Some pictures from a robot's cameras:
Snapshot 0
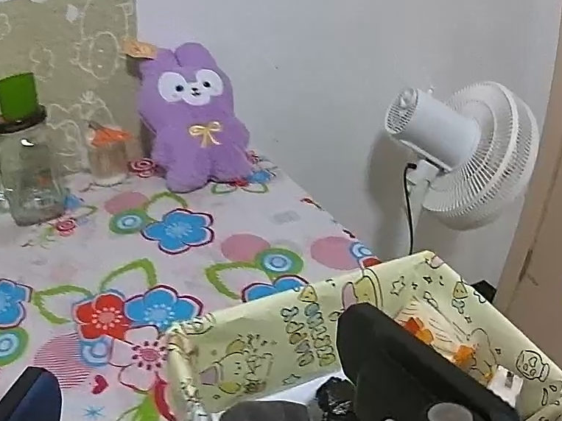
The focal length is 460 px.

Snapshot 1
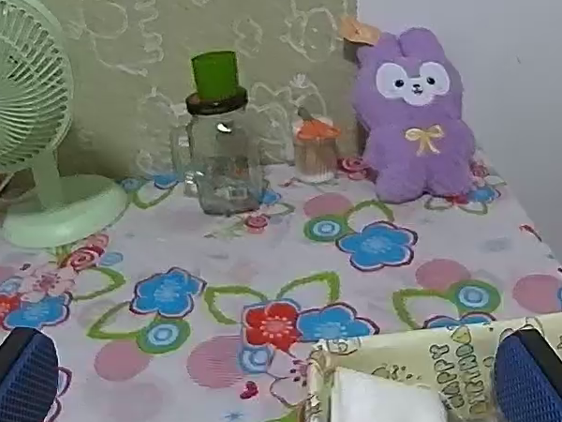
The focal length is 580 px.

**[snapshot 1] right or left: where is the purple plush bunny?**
Right

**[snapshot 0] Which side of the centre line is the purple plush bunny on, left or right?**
Left

